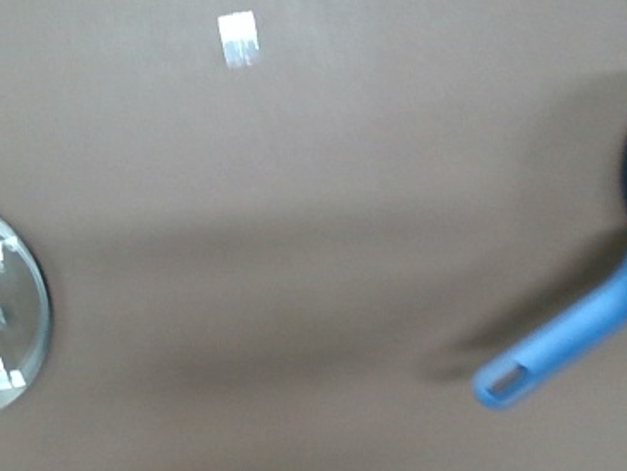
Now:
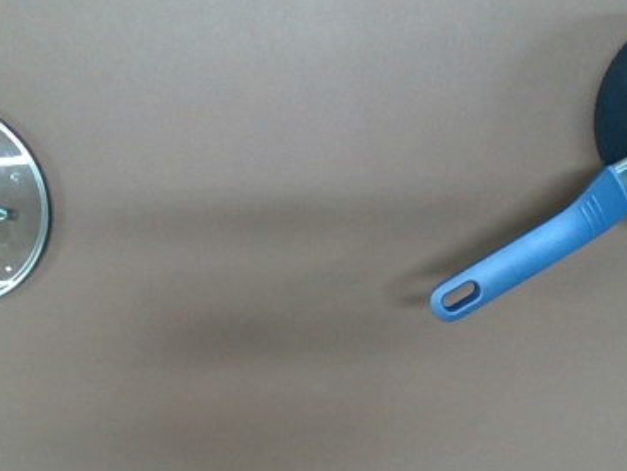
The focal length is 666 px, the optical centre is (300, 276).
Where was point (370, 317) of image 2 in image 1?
[400, 398]
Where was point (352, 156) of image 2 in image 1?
[372, 231]
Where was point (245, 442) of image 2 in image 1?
out of view
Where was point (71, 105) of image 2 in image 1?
[69, 194]
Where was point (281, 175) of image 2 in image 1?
[298, 255]
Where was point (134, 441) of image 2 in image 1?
out of view
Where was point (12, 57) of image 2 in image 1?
[3, 146]
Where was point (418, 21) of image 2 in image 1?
[435, 87]
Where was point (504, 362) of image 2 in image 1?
[542, 435]
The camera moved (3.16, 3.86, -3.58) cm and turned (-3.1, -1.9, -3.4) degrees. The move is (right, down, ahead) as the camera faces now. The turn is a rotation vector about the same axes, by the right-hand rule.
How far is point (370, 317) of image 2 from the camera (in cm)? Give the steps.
In image 1: (400, 398)
Lens distortion: small
Without the rotation = (400, 398) rotated by (3.1, 1.9, 3.4) degrees = (415, 368)
Shift in y = 368 − 317 = 51 px
Pixels from centre = 368 − 276 = 92 px
Depth = (focal length × move down − pixels from centre × move ahead) / shift = (666 × 3.86 − 92 × (-3.58)) / 51 = (2570.76 − (-329.36)) / 51 = 2900.12 / 51 = 56.9 cm
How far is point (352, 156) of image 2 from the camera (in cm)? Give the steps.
In image 1: (372, 231)
Lens distortion: small
Without the rotation = (372, 231) rotated by (3.1, 1.9, 3.4) degrees = (398, 199)
Shift in x = 398 − 352 = 46 px
Pixels from centre = 398 − 300 = 98 px
Depth = (focal length × move right − pixels from centre × move ahead) / shift = (666 × 3.16 − 98 × (-3.58)) / 46 = (2104.56 − (-350.84)) / 46 = 2455.4 / 46 = 53.4 cm
